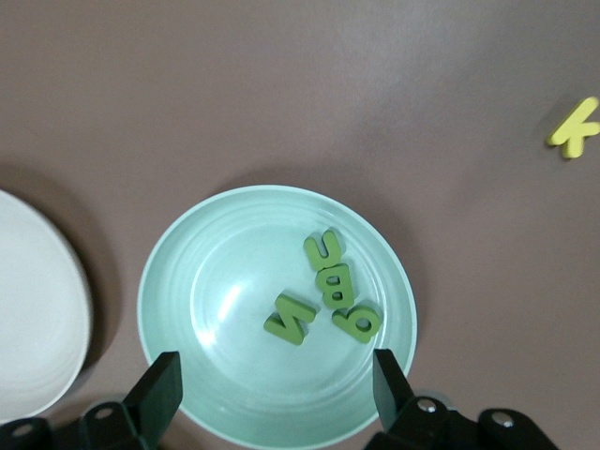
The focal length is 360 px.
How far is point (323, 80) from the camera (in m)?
0.248
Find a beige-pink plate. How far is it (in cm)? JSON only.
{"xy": [28, 309], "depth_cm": 29.9}
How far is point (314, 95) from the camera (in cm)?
25.1
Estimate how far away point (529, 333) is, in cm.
26.2
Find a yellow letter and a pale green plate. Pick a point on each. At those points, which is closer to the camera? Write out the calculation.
Yellow letter: at (574, 128), depth ≈ 22.9 cm
Pale green plate: at (179, 281), depth ≈ 27.5 cm
Compare the depths: 22.9 < 27.5
Closer to the camera: yellow letter
